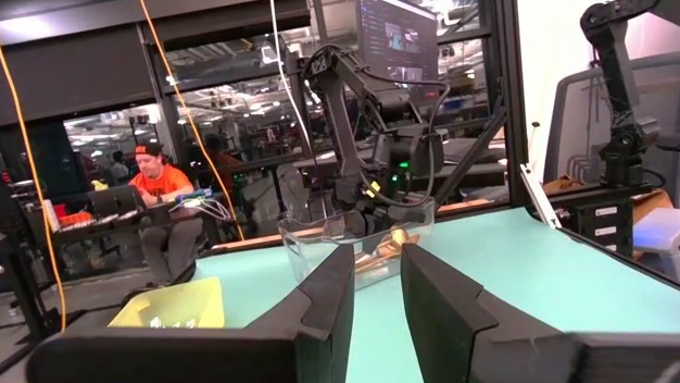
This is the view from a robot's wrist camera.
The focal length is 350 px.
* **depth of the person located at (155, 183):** 2.78 m
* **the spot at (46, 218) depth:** 2.01 m
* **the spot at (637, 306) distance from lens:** 0.39 m
